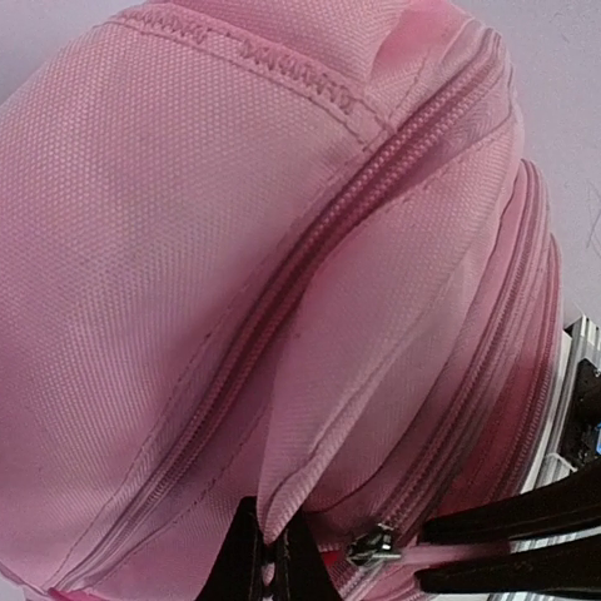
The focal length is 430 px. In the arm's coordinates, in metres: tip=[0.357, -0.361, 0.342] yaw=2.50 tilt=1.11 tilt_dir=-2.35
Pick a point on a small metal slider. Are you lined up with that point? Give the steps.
Small metal slider: at (376, 546)
Where the gripper would land if it went straight down: (275, 508)
Offset right in the picture ≈ 0.020 m
Offset up in the picture ≈ -0.011 m
Picture right, in the arm's axes = (cos(yaw), sin(yaw)) = (cos(2.50), sin(2.50)) = (-0.801, 0.598)
Picture up, in the arm's axes = (-sin(yaw), cos(yaw)) = (-0.598, -0.801)
Move = offset right × picture right + offset up × picture up = 0.020 × (-0.801, 0.598) + (-0.011) × (-0.598, -0.801) = (-0.009, 0.021) m
Goal = tip + move = (0.357, -0.361) + (-0.009, 0.021) = (0.348, -0.340) m
Length of the move = √((-0.009)² + 0.021²) = 0.023 m
Lined up (within 0.02 m)? 0.023 ≥ 0.02, so no
